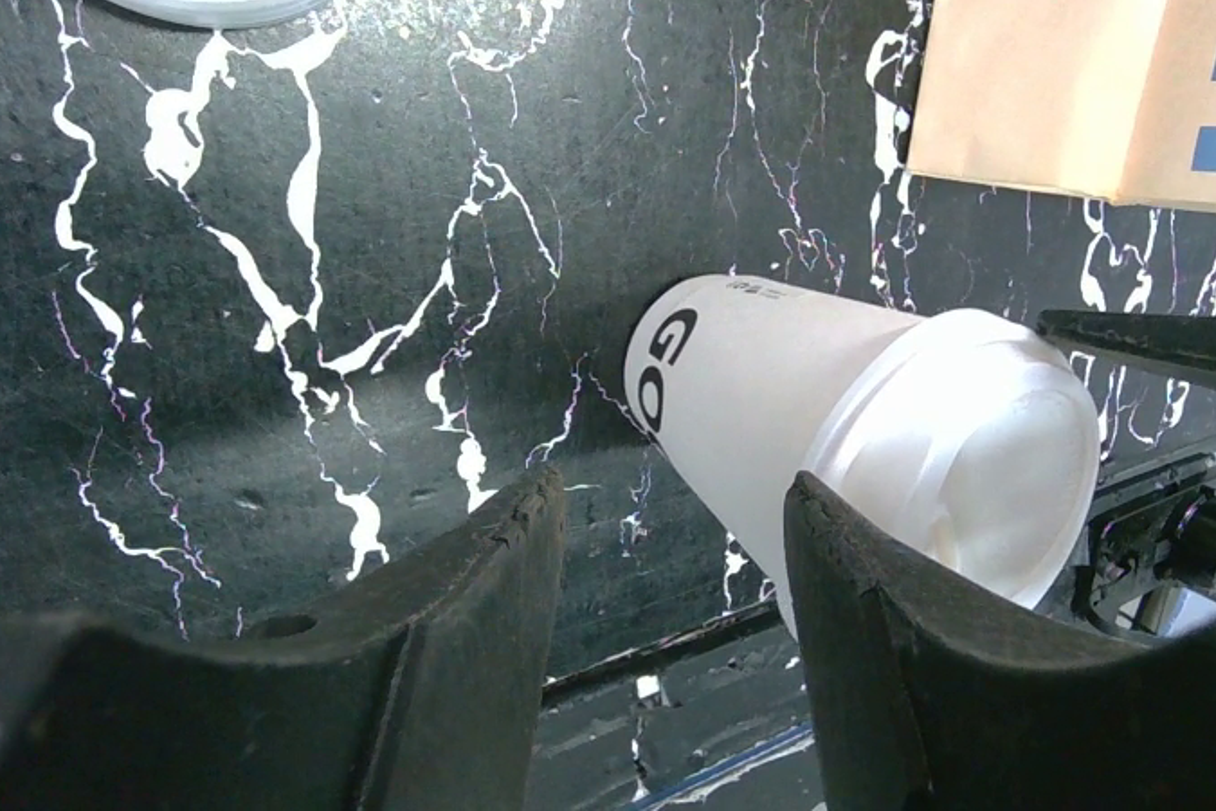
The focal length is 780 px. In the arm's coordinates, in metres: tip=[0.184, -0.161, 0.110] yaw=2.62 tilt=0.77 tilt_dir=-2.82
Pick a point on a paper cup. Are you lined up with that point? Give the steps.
Paper cup: pixel (784, 379)
Going straight down, the gripper lands at: (495, 355)
Error right in the picture ≈ 0.038 m
Error up in the picture ≈ 0.010 m (as if seen from straight overhead; perspective puts the point's pixel below the landing spot)
Picture right, in the arm's axes = (cos(yaw), sin(yaw)) = (cos(2.62), sin(2.62)) = (-0.867, 0.498)
Picture up, in the arm's axes = (-sin(yaw), cos(yaw)) = (-0.498, -0.867)
Move = error right · picture right + error up · picture up = 0.038 · (-0.867, 0.498) + 0.010 · (-0.498, -0.867) = (-0.038, 0.010) m
New position = tip + move = (0.184, -0.161) + (-0.038, 0.010) = (0.146, -0.151) m
Length of the move = √((-0.038)² + 0.010²) = 0.039 m
Lined up (within 0.02 m)? 0.039 ≥ 0.02, so no
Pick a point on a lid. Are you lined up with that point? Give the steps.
Lid: pixel (953, 449)
Going straight down, the gripper lands at: (495, 355)
Error right in the picture ≈ 0.050 m
Error up in the picture ≈ 0.003 m
Picture right, in the arm's axes = (cos(yaw), sin(yaw)) = (cos(2.62), sin(2.62)) = (-0.867, 0.498)
Picture up, in the arm's axes = (-sin(yaw), cos(yaw)) = (-0.498, -0.867)
Move = error right · picture right + error up · picture up = 0.050 · (-0.867, 0.498) + 0.003 · (-0.498, -0.867) = (-0.045, 0.022) m
New position = tip + move = (0.184, -0.161) + (-0.045, 0.022) = (0.139, -0.139) m
Length of the move = √((-0.045)² + 0.022²) = 0.050 m
Lined up (within 0.02 m)? 0.050 ≥ 0.02, so no
